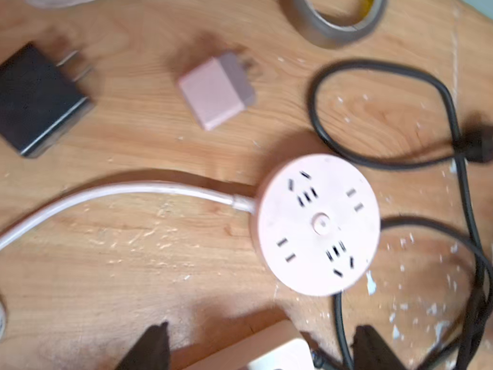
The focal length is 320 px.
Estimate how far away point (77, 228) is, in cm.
22.4
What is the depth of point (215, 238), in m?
0.25
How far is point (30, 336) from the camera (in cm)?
21.5
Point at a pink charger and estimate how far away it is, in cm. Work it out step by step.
Pixel: (218, 90)
Edges: (189, 107), (245, 72)
Size in the image = sqrt((245 - 189)^2 + (107 - 72)^2) = 66 px
Real size: about 4.6 cm
Distance = focal length * real size / size in the image = 320 * 4.6 / 66 = 22.3 cm
